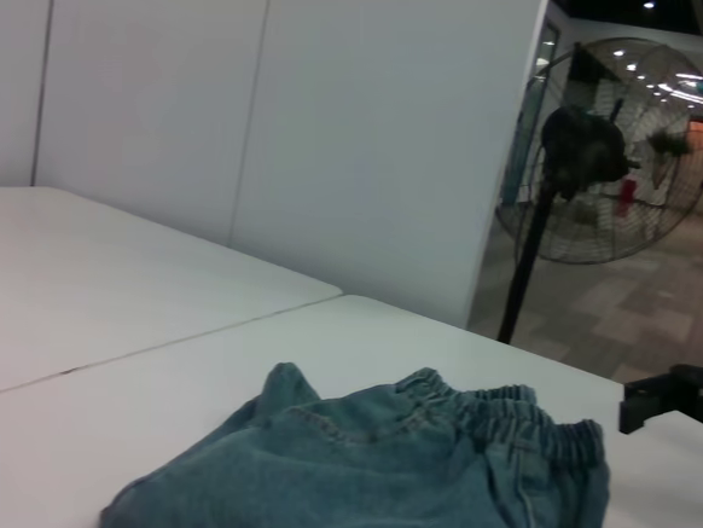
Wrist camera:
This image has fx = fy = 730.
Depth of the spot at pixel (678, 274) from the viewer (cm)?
The camera is 483 cm from the spot at pixel (678, 274).

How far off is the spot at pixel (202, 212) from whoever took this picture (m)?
Depth: 1.15 m.

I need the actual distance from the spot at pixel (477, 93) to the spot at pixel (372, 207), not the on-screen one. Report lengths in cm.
Best guess: 21 cm.

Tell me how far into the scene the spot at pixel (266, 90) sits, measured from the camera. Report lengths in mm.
I'd say 1082 mm.

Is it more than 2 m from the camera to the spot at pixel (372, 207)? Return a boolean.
False

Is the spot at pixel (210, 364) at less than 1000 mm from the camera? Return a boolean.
True

